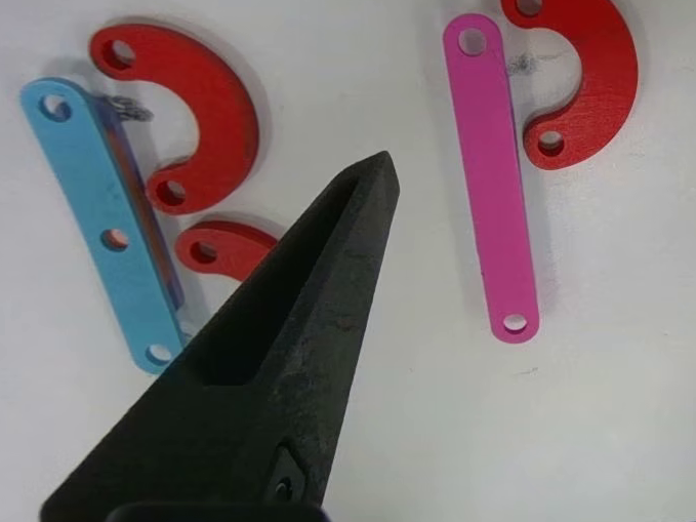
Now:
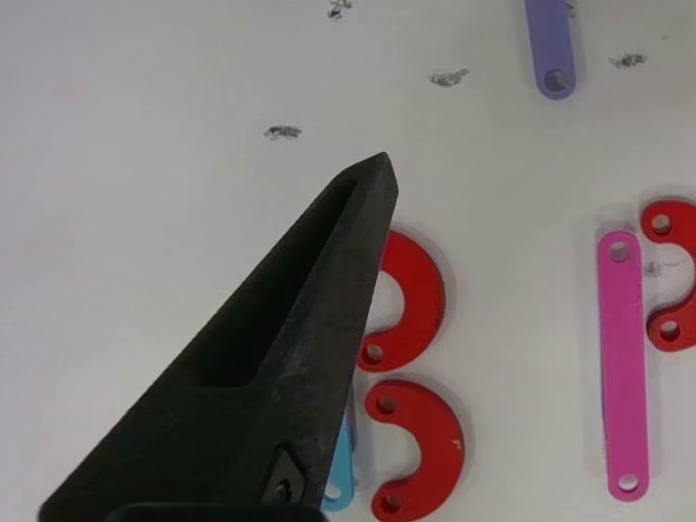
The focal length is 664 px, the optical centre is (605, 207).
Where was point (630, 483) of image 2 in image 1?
[518, 323]
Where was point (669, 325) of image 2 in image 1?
[550, 136]
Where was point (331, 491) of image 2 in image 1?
[161, 353]
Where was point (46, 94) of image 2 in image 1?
out of view
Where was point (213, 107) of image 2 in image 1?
out of view
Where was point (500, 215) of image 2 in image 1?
out of view
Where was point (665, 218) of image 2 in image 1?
out of view
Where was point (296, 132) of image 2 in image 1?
out of view
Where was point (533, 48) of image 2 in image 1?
out of view
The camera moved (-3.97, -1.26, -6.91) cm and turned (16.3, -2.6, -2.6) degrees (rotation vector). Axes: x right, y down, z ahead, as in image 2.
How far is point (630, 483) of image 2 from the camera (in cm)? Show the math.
Match in image 1: (518, 323)
Lens distortion: small
With the camera's turn undone = (518, 323) rotated by (-16.3, 2.6, 2.6) degrees = (532, 529)
Disparity in x = 532 - 630 = -98 px
Pixels from centre = 532 - 605 = -73 px
Depth = (focal length × move right - pixels from centre × move ahead) / disparity = (664 × (-3.97) - (-73) × (-6.91)) / (-98) = (-2636.08 - 504.43) / (-98) = -3140.51 / (-98) = 32.0 cm
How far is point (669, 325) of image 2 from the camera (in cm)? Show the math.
Match in image 1: (550, 136)
Lens distortion: small
With the camera's turn undone = (550, 136) rotated by (-16.3, 2.6, 2.6) degrees = (579, 325)
Disparity in x = 579 - 669 = -90 px
Pixels from centre = 579 - 605 = -26 px
Depth = (focal length × move right - pixels from centre × move ahead) / disparity = (664 × (-3.97) - (-26) × (-6.91)) / (-90) = (-2636.08 - 179.66) / (-90) = -2815.74 / (-90) = 31.3 cm
